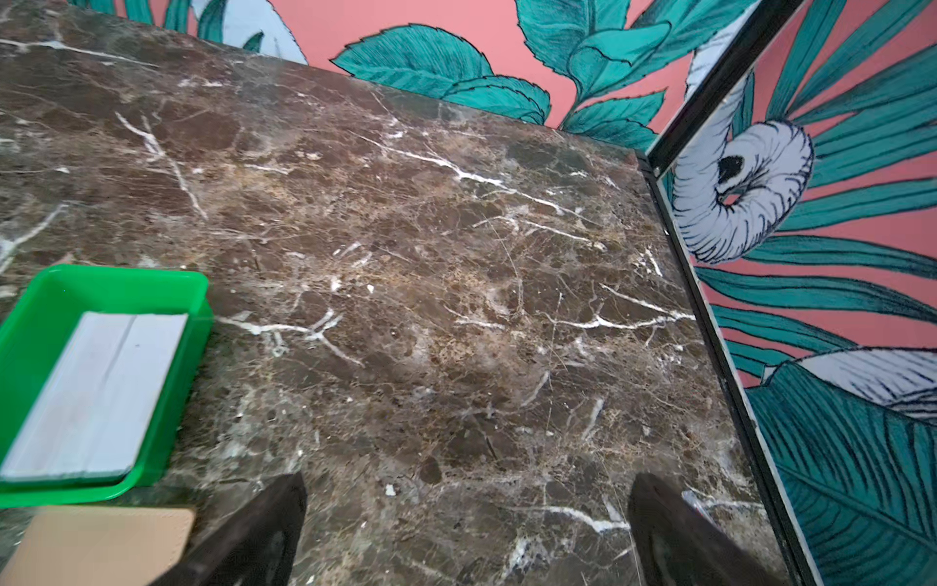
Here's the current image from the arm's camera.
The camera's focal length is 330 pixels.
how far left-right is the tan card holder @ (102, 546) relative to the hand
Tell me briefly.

Maybe 205 mm to the left.

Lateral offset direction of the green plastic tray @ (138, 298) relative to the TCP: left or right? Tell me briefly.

Confirmed: left.

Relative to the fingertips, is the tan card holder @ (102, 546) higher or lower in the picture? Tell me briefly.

The tan card holder @ (102, 546) is lower in the picture.

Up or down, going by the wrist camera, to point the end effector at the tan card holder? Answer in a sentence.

It has to go down to point at the tan card holder.

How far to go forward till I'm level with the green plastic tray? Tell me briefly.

139 mm along the approach axis.

